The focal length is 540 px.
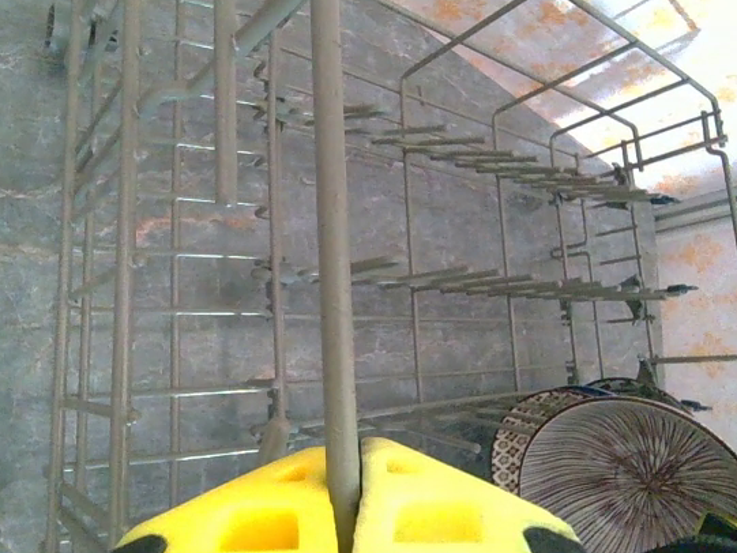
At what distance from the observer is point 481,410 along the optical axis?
445mm

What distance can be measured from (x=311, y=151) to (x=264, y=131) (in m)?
0.039

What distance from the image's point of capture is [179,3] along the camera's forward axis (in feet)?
1.090

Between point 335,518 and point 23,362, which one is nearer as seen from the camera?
point 335,518

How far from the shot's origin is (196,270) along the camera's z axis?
1.034 ft

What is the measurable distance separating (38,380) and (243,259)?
13.1cm

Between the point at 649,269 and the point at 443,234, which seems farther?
the point at 649,269

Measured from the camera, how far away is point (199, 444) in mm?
299

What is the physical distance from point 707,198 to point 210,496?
0.830 m

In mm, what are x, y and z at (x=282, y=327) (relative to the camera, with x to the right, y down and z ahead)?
(-55, 33, 344)

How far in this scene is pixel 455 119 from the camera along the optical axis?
50.1cm

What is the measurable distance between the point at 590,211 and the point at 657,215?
214 mm

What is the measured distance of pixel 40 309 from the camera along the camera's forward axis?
26.0 cm

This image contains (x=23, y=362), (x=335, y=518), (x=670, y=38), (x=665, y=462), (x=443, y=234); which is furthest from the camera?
(x=670, y=38)

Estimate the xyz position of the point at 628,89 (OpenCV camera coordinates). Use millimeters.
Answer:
(274, -197, 566)

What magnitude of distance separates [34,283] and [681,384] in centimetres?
75.9

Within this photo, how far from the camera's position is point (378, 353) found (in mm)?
392

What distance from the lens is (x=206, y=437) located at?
11.87 inches

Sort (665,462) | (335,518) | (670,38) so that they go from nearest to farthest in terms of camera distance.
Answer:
(335,518) → (665,462) → (670,38)

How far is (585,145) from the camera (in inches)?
25.99

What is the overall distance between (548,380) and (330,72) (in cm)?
49.1

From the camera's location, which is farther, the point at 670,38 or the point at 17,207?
the point at 670,38

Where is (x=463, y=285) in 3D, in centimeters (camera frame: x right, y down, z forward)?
(8.0, 0.7, 45.5)
